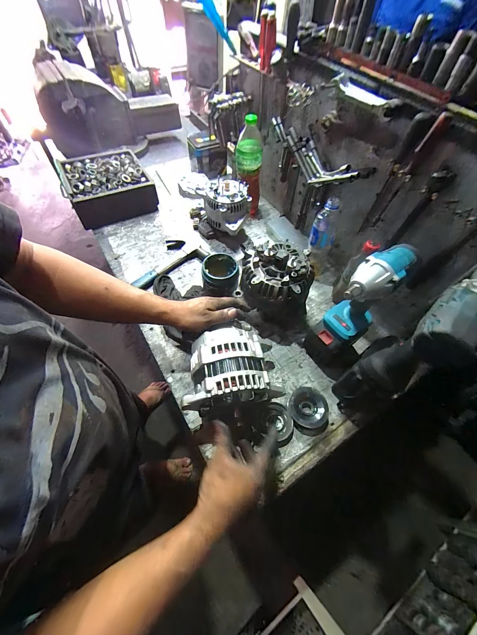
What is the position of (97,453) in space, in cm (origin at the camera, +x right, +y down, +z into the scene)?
(-17.7, 17.1, 31.6)

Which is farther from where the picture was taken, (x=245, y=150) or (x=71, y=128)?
(x=71, y=128)

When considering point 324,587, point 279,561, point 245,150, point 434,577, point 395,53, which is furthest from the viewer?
point 279,561

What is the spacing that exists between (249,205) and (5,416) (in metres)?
0.703

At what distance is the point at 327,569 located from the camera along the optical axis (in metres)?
1.165

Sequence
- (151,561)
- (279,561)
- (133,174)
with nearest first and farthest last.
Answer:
(151,561) → (133,174) → (279,561)

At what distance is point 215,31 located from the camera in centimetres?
67.4

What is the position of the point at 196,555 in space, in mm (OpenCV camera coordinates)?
(-51, 294, 311)

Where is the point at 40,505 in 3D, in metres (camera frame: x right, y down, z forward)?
(-0.179, 0.170, 0.228)

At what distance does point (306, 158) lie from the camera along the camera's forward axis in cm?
61.5

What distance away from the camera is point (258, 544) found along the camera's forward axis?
4.451ft

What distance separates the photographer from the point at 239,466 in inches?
14.61

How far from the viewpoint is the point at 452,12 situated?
1.089 meters

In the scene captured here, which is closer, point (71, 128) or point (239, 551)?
point (71, 128)

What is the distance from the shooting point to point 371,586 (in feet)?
3.408

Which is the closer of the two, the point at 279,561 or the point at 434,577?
the point at 434,577

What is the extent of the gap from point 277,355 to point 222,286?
21.2 centimetres

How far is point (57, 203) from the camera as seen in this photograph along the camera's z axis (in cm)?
209.0

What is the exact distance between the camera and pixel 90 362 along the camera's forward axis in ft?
1.214

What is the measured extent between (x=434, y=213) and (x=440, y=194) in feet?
0.122

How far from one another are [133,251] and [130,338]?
35.59 inches

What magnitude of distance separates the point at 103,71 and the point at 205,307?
5.722 feet

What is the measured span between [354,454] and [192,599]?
3.638 feet
